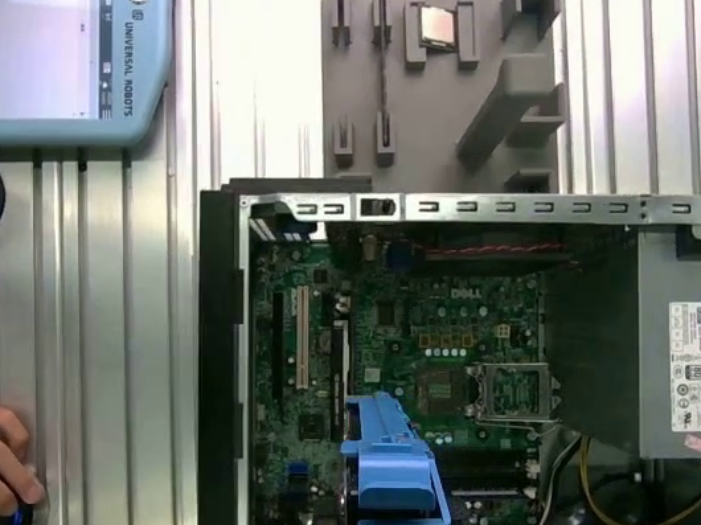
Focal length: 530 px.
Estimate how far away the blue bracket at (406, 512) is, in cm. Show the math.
True span ≈ 2.2 cm
Opposite edges: (356, 517), (448, 508)
Span in pixels = √((448 − 356)² + (517 − 508)²) = 92 px
Depth = focal length × true span ÷ span in pixels = 530 × 2.2 ÷ 92 = 12.7 cm
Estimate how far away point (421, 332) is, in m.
0.449
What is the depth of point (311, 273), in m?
0.449
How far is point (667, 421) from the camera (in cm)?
31.0
